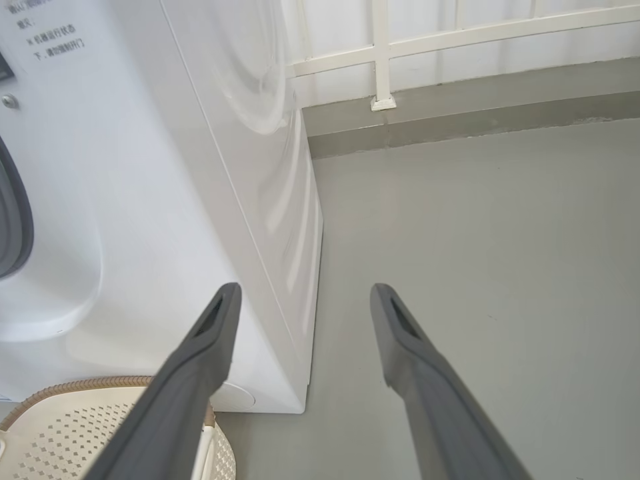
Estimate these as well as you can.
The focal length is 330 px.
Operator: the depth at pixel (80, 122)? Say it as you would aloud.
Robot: Sixteen centimetres
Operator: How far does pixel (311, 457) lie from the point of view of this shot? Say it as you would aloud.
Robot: Forty-one centimetres
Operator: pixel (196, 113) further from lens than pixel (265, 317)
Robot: No
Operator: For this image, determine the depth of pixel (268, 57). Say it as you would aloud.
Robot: Thirty-six centimetres
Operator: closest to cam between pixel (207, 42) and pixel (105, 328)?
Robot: Pixel (207, 42)
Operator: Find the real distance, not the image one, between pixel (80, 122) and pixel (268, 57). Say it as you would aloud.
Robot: Twenty-five centimetres
